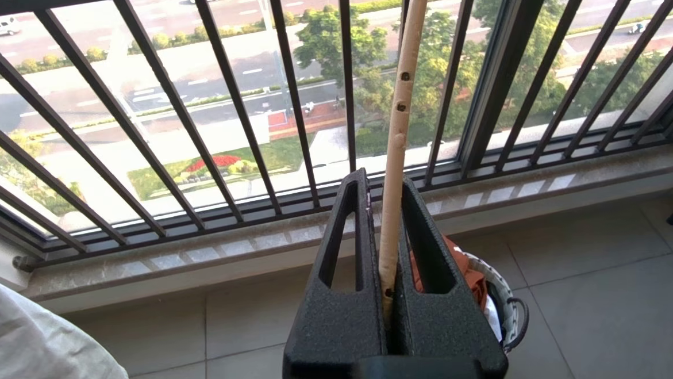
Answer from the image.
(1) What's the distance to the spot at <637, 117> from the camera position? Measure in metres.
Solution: Around 1.309 metres
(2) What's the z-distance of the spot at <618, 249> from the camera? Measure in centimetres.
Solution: Around 145.4 centimetres
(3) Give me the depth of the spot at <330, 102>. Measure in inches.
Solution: Around 35.8 inches
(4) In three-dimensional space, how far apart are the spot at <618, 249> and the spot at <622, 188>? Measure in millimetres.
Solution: Around 241 millimetres
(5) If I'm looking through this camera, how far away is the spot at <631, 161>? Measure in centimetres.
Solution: Around 135.0 centimetres
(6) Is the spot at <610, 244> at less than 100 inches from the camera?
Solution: Yep
